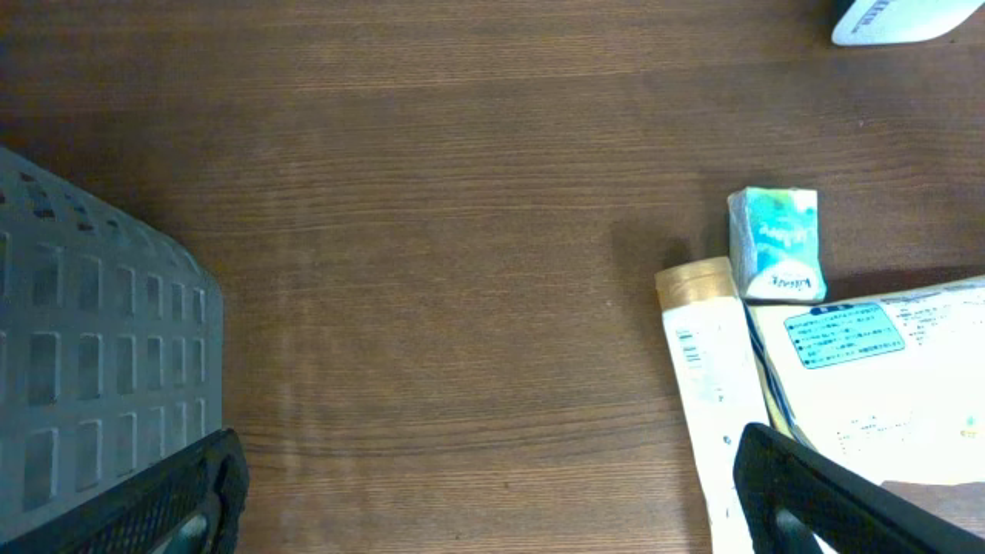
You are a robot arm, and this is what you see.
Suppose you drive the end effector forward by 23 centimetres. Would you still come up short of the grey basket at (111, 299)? No
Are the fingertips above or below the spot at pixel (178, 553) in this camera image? Above
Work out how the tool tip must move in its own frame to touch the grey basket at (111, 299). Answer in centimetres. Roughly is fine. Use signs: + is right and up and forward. [-18, -4, 13]
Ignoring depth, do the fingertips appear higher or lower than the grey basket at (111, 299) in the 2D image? Lower
